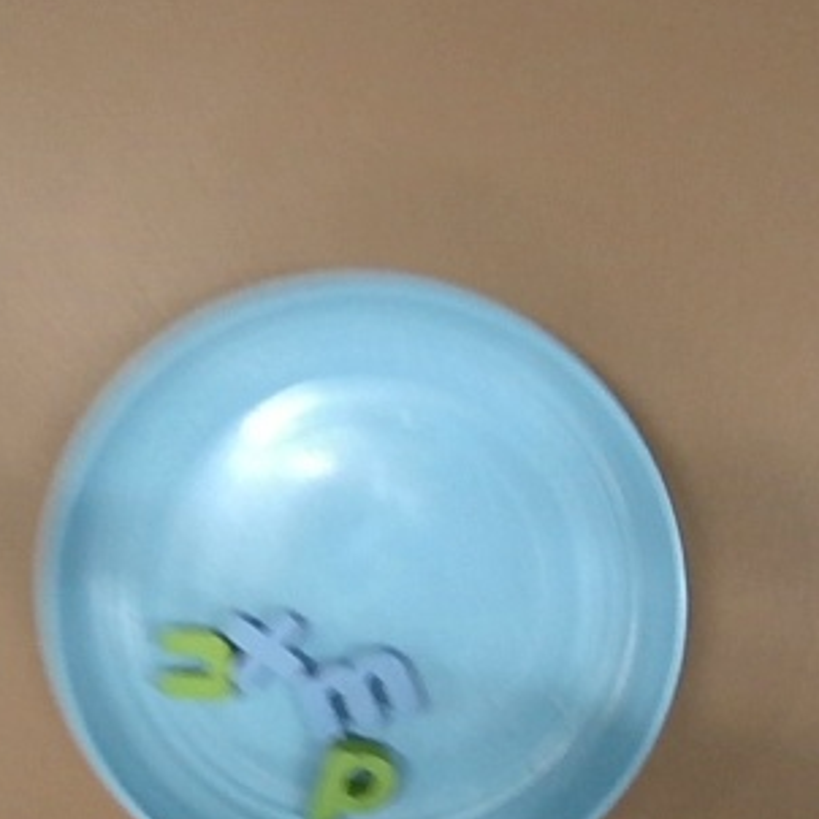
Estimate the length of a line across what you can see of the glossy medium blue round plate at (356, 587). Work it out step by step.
True span ~ 20.0 cm
Edges: (39, 595), (687, 595)
Span in the image = 687 - 39 = 648 px
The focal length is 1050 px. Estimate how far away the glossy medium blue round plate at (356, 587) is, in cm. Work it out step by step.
Depth = focal length * true span / span in the image = 1050 * 20.0 / 648 = 32.4 cm
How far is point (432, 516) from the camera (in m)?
0.340
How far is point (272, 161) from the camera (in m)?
0.335
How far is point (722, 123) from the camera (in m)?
0.326
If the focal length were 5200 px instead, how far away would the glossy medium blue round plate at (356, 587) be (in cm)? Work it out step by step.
Depth = focal length * true span / span in the image = 5200 * 20.0 / 648 = 160.5 cm
